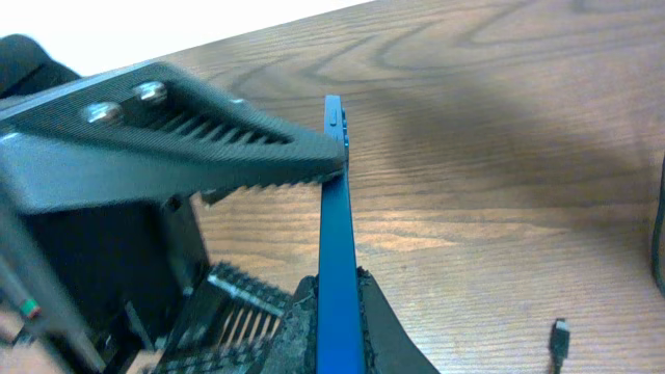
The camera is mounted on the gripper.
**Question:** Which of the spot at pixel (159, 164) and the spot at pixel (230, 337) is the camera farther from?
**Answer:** The spot at pixel (230, 337)

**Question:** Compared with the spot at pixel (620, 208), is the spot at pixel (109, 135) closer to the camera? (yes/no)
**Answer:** Yes

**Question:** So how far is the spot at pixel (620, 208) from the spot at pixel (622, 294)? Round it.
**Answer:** 3 inches

